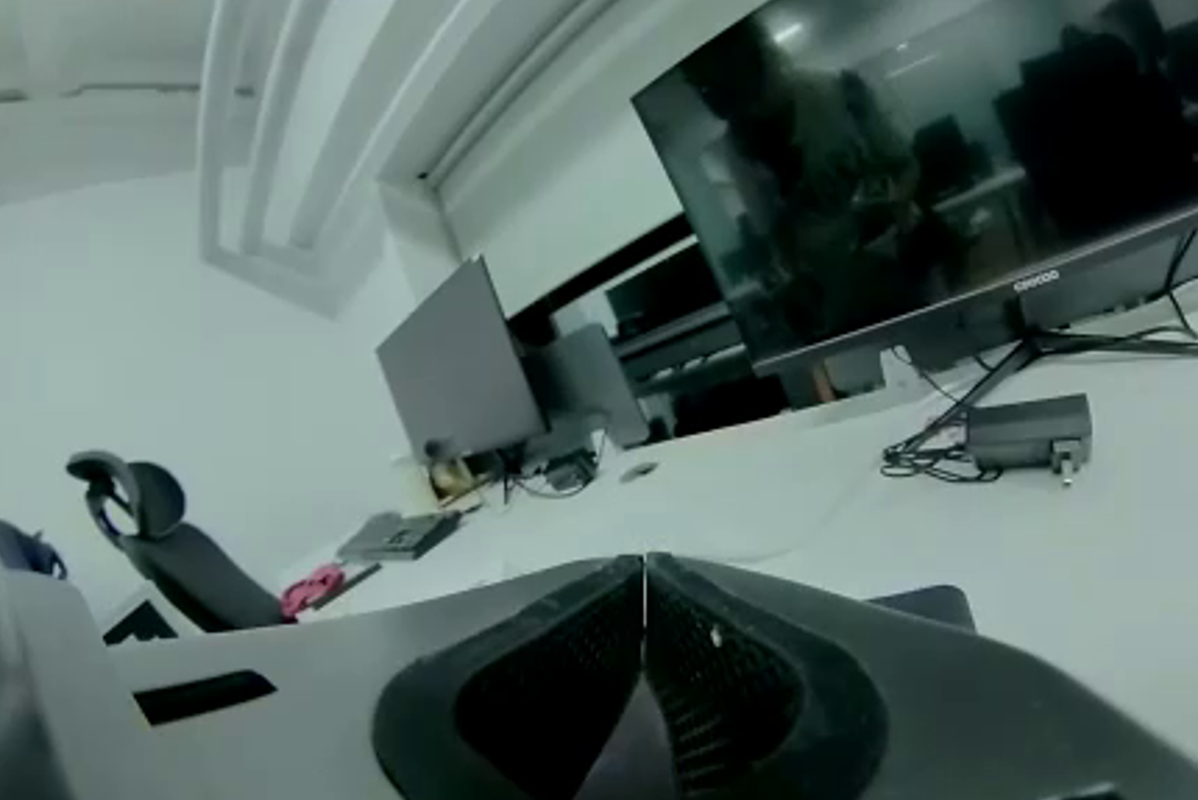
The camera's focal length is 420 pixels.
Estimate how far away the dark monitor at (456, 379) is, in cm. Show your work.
Real size ≈ 35.0 cm
Opposite edges: (427, 300), (484, 451)
Size in the image = √((484 - 427)² + (451 - 300)²) = 161 px
Distance = focal length · real size / size in the image = 420 · 35.0 / 161 = 91.3 cm
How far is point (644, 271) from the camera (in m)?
1.063
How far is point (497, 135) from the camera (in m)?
1.119
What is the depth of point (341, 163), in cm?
124.1
